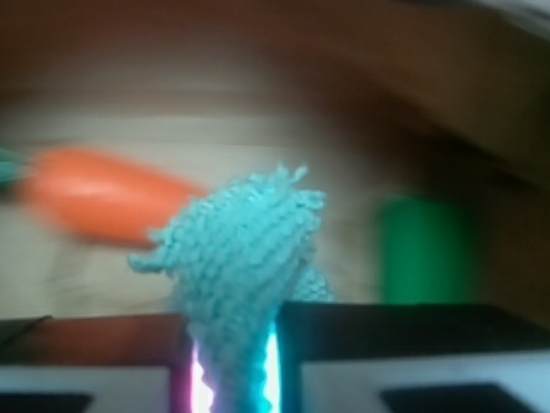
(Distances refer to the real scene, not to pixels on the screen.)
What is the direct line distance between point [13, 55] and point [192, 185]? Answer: about 99 mm
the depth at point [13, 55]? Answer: about 160 mm
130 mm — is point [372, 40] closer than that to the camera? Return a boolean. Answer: false
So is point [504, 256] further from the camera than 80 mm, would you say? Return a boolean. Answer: true
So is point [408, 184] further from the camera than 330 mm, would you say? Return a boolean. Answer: false
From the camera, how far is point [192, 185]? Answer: about 163 mm
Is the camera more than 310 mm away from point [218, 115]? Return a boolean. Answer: false
